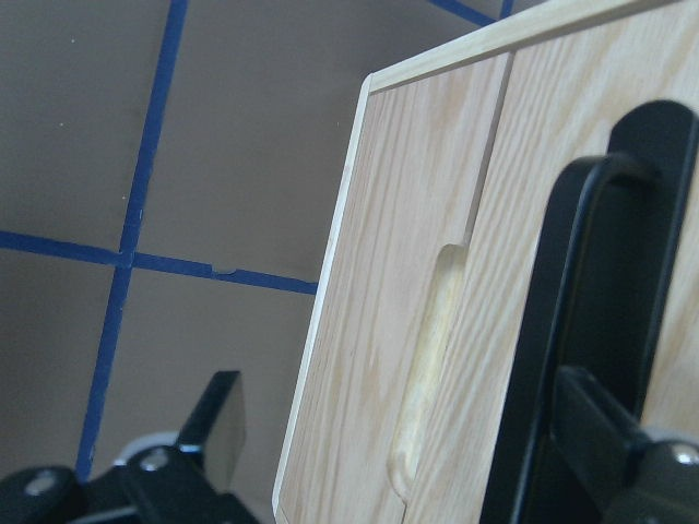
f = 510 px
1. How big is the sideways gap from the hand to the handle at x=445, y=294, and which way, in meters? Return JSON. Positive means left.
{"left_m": -0.03}
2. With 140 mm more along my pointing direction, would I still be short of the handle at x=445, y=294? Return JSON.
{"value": false}
